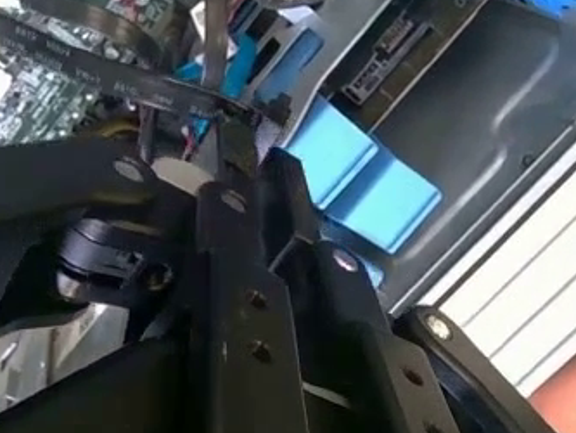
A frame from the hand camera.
### Which object has the greater depth, the point at [331, 163] or the point at [83, 243]?
A) the point at [331, 163] B) the point at [83, 243]
A

### If you measured straight from the point at [83, 243] to the point at [270, 203] with a ruler, what would you get?
A) 1.9in B) 0.5in C) 1.2in D) 0.8in
A

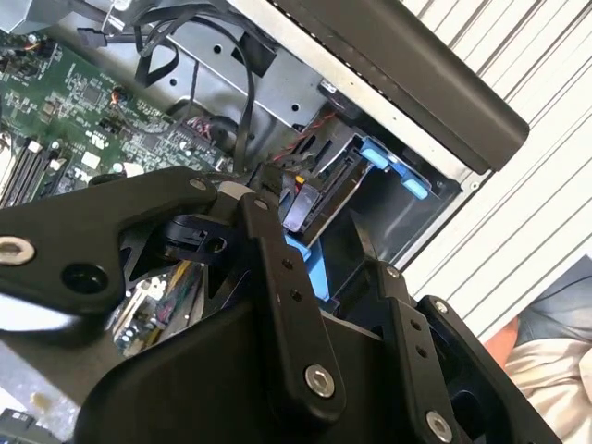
### Which object has the greater depth, the point at [376, 218] or the point at [228, 309]?
A) the point at [376, 218] B) the point at [228, 309]
A

### If you measured straight from the point at [376, 218] to the point at [277, 345] with a ruler, what would you get?
A) 5.1in B) 14.7in C) 8.6in
C

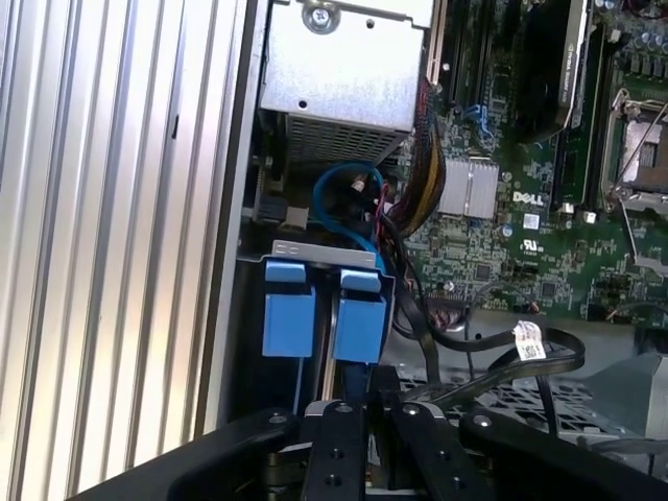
### Which object has the greater depth, the point at [268, 60] or the point at [635, 224]?
A) the point at [635, 224] B) the point at [268, 60]
A

### If you measured straight from the point at [559, 408] to the point at [268, 60] with a ruler, what would you get?
A) 24.2in B) 11.7in C) 5.7in D) 2.7in
B

